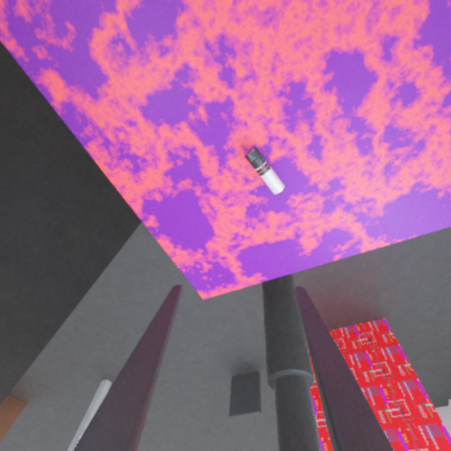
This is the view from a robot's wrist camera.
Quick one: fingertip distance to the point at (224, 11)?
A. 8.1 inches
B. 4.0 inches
A
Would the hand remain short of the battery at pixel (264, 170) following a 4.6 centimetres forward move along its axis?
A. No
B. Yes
B
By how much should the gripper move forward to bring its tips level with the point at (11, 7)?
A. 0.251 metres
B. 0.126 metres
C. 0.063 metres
B
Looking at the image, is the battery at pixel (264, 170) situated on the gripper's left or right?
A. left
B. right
B
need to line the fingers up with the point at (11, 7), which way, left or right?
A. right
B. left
B
